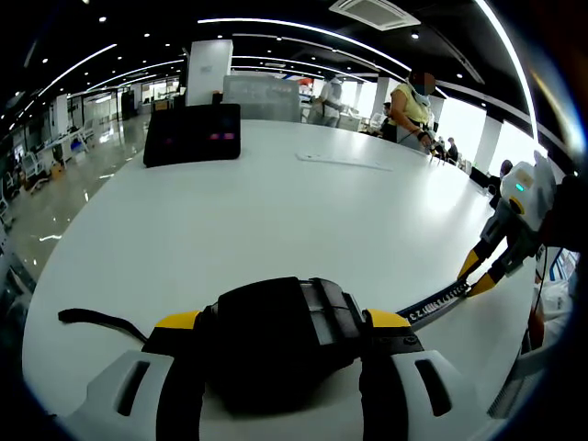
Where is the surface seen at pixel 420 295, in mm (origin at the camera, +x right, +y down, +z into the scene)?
(150, 81, 175)

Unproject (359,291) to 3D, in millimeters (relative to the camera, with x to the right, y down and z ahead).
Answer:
(70, 67, 176)

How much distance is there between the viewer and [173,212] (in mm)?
232

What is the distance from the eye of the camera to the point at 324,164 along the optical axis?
44.7 centimetres

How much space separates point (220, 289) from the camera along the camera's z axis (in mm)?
158

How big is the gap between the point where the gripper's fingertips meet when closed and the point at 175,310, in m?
0.101

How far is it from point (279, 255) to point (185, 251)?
10.3 centimetres

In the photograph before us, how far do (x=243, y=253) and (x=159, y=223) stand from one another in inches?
4.92

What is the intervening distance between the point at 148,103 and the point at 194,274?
614.5 cm

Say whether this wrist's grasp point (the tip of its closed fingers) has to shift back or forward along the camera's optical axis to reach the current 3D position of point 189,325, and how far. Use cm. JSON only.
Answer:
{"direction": "back", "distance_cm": 3.7}

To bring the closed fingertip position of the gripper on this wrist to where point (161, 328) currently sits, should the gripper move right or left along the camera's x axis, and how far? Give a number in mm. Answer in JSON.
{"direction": "left", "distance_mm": 67}

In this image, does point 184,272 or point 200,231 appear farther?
point 200,231

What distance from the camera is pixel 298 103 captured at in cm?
101.9

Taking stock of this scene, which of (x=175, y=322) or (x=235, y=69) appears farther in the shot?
(x=235, y=69)

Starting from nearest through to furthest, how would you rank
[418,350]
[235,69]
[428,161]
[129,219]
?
[418,350] < [129,219] < [428,161] < [235,69]

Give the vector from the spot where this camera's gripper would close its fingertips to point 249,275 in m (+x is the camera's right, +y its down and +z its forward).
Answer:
(-0.041, -0.011, 0.061)

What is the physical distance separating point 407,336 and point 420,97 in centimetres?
172.1

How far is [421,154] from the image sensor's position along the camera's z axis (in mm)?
1042

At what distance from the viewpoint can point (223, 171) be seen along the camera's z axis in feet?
1.150

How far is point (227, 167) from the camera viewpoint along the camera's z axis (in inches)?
14.33

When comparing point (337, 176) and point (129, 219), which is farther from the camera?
point (337, 176)

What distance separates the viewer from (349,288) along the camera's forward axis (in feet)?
0.586

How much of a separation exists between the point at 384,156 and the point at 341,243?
0.608 meters

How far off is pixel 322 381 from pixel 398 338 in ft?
0.242

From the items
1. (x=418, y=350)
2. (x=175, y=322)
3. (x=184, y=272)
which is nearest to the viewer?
(x=418, y=350)

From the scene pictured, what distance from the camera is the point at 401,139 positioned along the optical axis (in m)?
1.194

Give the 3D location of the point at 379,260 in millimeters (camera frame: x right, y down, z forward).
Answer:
(110, 43, 214)
